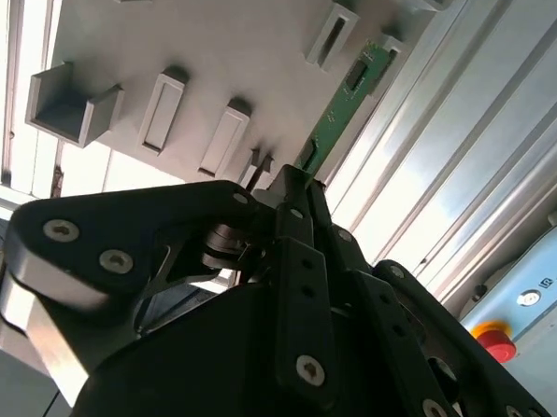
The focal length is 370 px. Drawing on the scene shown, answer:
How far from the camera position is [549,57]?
9.51 inches

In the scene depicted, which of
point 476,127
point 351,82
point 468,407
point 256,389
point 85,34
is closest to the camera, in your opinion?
point 256,389

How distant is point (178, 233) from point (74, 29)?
0.695 ft

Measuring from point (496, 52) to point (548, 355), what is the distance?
28.5 cm

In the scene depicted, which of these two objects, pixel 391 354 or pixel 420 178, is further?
pixel 420 178

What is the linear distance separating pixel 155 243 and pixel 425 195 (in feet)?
0.846

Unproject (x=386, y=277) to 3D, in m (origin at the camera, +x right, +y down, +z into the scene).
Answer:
(0.035, 0.022, 0.119)

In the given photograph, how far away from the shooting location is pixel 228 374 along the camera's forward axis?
6.5 cm

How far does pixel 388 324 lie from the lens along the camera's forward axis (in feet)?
0.278

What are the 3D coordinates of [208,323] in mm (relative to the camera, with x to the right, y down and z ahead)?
(-14, 23, 73)

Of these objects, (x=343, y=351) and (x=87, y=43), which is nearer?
(x=343, y=351)

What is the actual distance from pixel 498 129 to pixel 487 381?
23.2cm

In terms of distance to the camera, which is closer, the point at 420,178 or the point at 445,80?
the point at 445,80

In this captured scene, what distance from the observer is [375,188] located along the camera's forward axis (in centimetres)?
29.6

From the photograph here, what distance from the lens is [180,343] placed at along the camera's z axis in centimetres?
6.6

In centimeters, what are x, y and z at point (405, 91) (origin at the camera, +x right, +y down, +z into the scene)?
(8.7, -8.0, 25.5)

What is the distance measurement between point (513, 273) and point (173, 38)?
1.007 feet

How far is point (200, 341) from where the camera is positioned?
68 millimetres

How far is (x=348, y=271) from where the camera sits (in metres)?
0.107

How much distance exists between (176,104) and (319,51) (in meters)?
0.100

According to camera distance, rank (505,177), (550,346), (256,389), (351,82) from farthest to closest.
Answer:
(550,346) > (505,177) > (351,82) > (256,389)

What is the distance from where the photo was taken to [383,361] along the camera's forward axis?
0.248 ft

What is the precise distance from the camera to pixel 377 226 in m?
0.315
